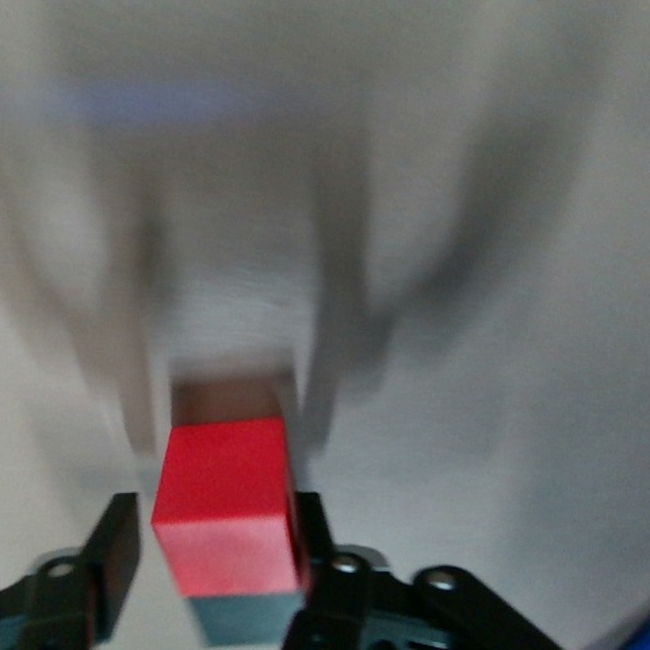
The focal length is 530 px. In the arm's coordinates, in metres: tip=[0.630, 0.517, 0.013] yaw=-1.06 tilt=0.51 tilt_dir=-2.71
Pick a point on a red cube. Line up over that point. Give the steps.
Red cube: pixel (222, 517)
Where the gripper would land: (216, 517)
Gap right in the image ≈ 0.004 m
Gap up in the image ≈ 0.025 m
Image right, in the arm's axes = (cos(yaw), sin(yaw)) = (cos(-1.06), sin(-1.06)) = (0.489, -0.872)
Image up, in the arm's axes = (-sin(yaw), cos(yaw)) = (0.872, 0.489)
Move = gap right * image right + gap up * image up = 0.004 * (0.489, -0.872) + 0.025 * (0.872, 0.489) = (0.024, 0.009) m
Target = tip + move = (0.630, 0.517) + (0.024, 0.009) = (0.654, 0.526) m
Length of the move = sqrt(0.024^2 + 0.009^2) = 0.026 m
Lined up before the move (within 0.02 m)? 0.026 >= 0.02, so no
